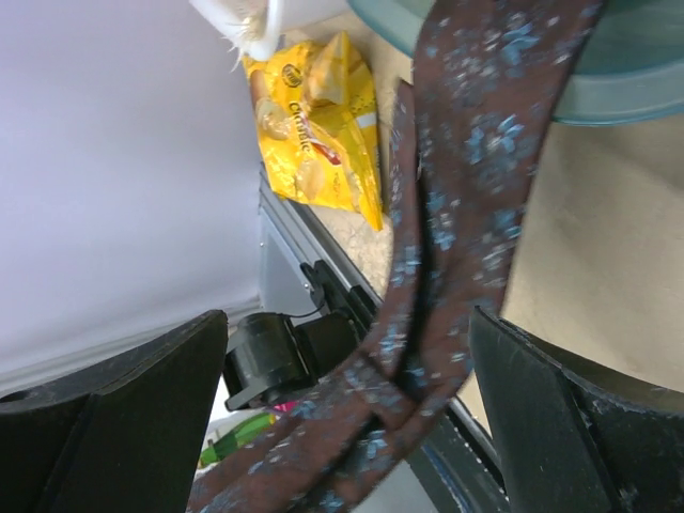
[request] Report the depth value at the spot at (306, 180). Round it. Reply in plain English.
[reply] Somewhere near 19 in.
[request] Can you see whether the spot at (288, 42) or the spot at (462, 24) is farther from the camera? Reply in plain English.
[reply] Probably the spot at (288, 42).
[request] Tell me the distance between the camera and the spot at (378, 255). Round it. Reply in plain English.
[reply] Looks like 16 in.
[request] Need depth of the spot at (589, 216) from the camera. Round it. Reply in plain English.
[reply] I'd say 9 in.
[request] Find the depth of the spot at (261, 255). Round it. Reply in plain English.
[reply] I'd say 29 in.
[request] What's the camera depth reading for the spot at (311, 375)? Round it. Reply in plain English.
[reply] I'd say 16 in.
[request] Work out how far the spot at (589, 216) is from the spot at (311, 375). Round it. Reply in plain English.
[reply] Looks like 11 in.
